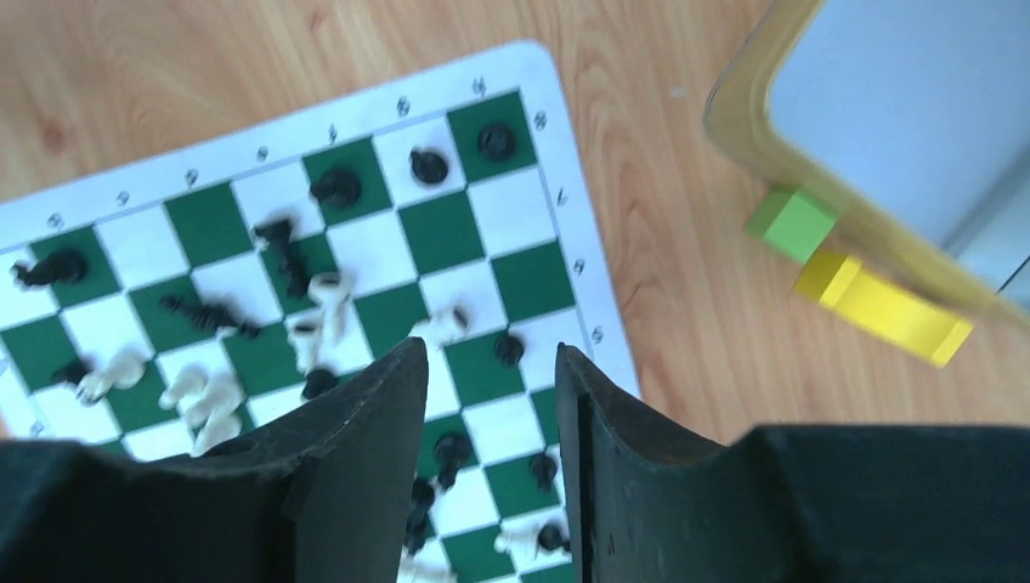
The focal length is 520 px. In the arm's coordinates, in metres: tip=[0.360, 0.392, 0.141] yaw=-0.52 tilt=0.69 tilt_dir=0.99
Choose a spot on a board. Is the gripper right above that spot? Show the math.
Board: at (481, 242)
Spot straight below the gripper: (489, 279)
Offset right in the image ≈ -0.004 m
Offset up in the image ≈ 0.019 m
Image right, in the arm's axes = (cos(yaw), sin(yaw)) = (cos(-0.52), sin(-0.52)) = (0.868, -0.497)
Image up, in the arm's axes = (-sin(yaw), cos(yaw)) = (0.497, 0.868)
Move = offset right × image right + offset up × image up = -0.004 × (0.868, -0.497) + 0.019 × (0.497, 0.868) = (0.006, 0.018) m
Goal = tip + move = (0.360, 0.392) + (0.006, 0.018) = (0.366, 0.410) m
Distance to move = √(0.006² + 0.018²) = 0.019 m
Lined up (within 0.02 m)? 0.019 < 0.02, so yes
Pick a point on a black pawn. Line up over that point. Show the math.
Black pawn: at (494, 140)
Spot straight below the gripper: (489, 279)
Offset right in the image ≈ 0.004 m
Offset up in the image ≈ 0.068 m
Image right, in the arm's axes = (cos(yaw), sin(yaw)) = (cos(-0.52), sin(-0.52)) = (0.868, -0.497)
Image up, in the arm's axes = (-sin(yaw), cos(yaw)) = (0.497, 0.868)
Move = offset right × image right + offset up × image up = 0.004 × (0.868, -0.497) + 0.068 × (0.497, 0.868) = (0.037, 0.057) m
Goal = tip + move = (0.360, 0.392) + (0.037, 0.057) = (0.397, 0.449) m
Distance to move = √(0.037² + 0.057²) = 0.068 m
Lined up before the move (within 0.02 m)? 0.068 ≥ 0.02, so no
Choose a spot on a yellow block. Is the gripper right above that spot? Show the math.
Yellow block: at (867, 300)
Spot straight below the gripper: (489, 279)
Offset right in the image ≈ 0.187 m
Offset up in the image ≈ -0.011 m
Image right, in the arm's axes = (cos(yaw), sin(yaw)) = (cos(-0.52), sin(-0.52)) = (0.868, -0.497)
Image up, in the arm's axes = (-sin(yaw), cos(yaw)) = (0.497, 0.868)
Move = offset right × image right + offset up × image up = 0.187 × (0.868, -0.497) + (-0.011) × (0.497, 0.868) = (0.157, -0.102) m
Goal = tip + move = (0.360, 0.392) + (0.157, -0.102) = (0.517, 0.290) m
Distance to move = √(0.157² + (-0.102)²) = 0.187 m
Lined up (within 0.02 m)? 0.187 ≥ 0.02, so no
